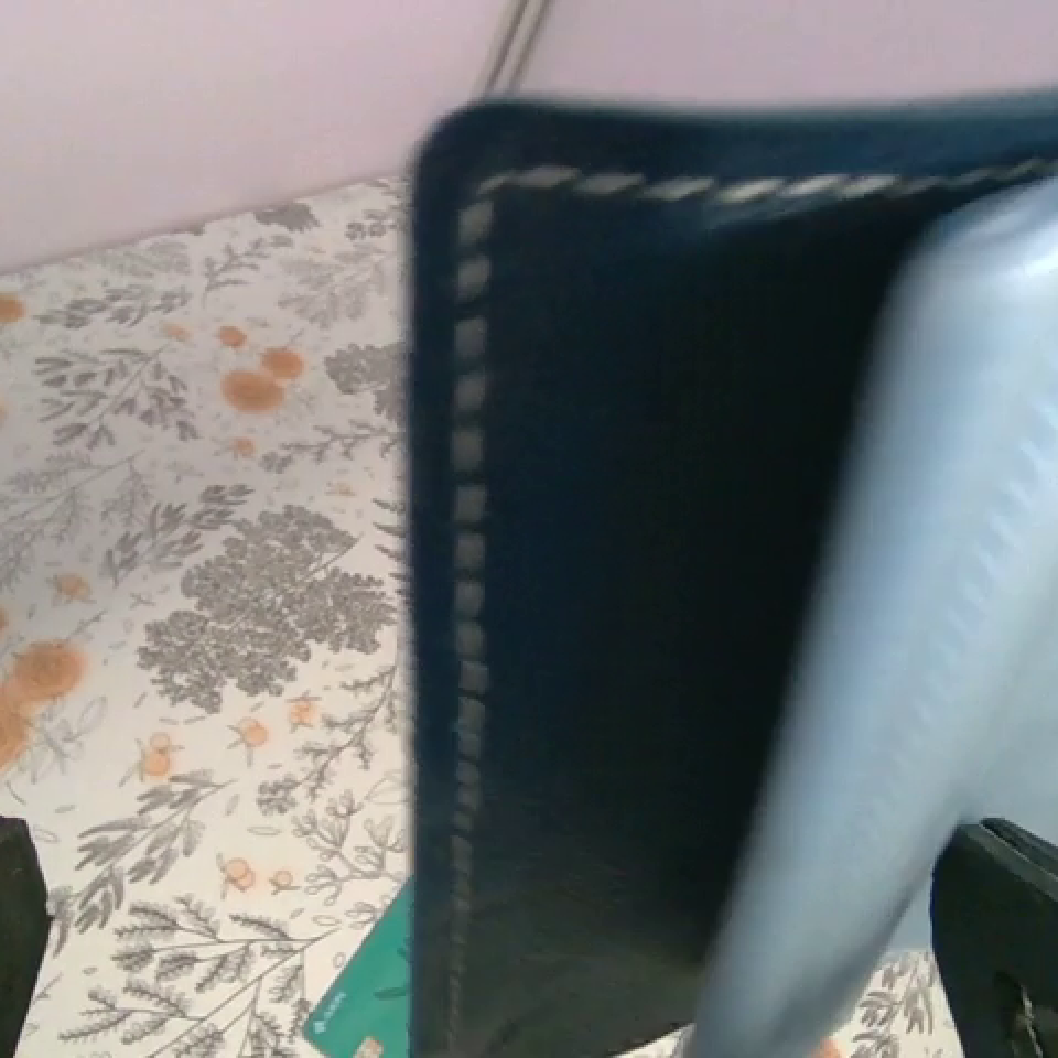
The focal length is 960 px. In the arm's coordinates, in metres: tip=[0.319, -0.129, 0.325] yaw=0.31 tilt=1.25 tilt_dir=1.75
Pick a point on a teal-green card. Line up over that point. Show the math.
Teal-green card: pixel (360, 1015)
Spot straight below the gripper: below the picture
Gap right in the picture ≈ 0.063 m
Gap up in the picture ≈ 0.092 m
Picture right, in the arm's axes = (cos(yaw), sin(yaw)) = (cos(0.31), sin(0.31)) = (0.952, 0.305)
Picture up, in the arm's axes = (-sin(yaw), cos(yaw)) = (-0.305, 0.952)
Move = gap right × picture right + gap up × picture up = 0.063 × (0.952, 0.305) + 0.092 × (-0.305, 0.952) = (0.032, 0.107) m
New position = tip + move = (0.319, -0.129) + (0.032, 0.107) = (0.351, -0.022) m
Length of the move = √(0.032² + 0.107²) = 0.112 m
Already lined up (within 0.02 m)? 0.112 ≥ 0.02, so no
